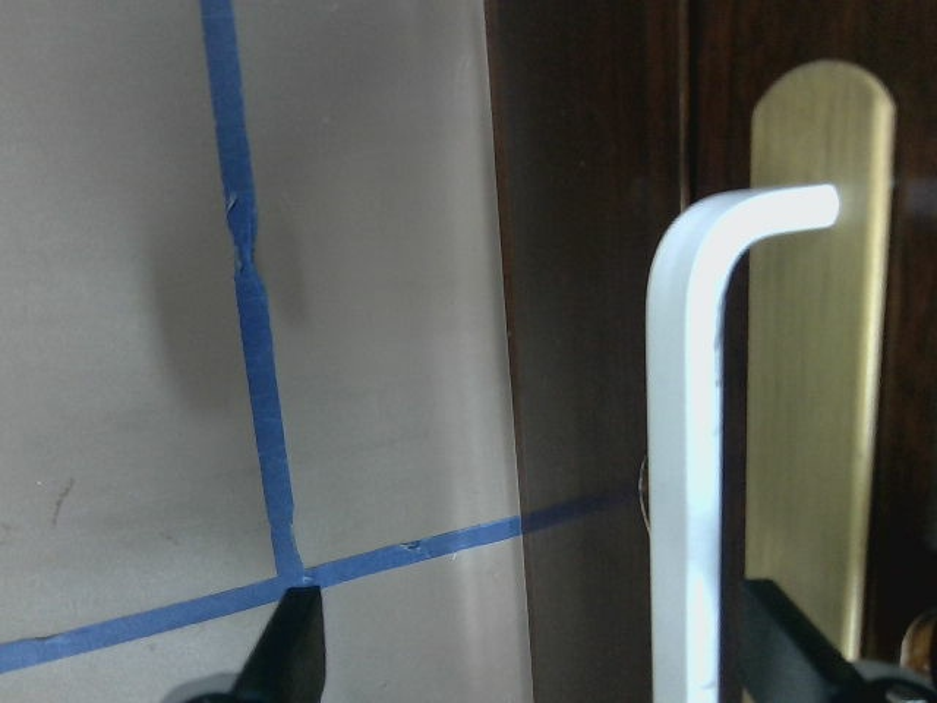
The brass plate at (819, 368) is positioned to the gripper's right.
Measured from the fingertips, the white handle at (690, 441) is 62 millimeters away.
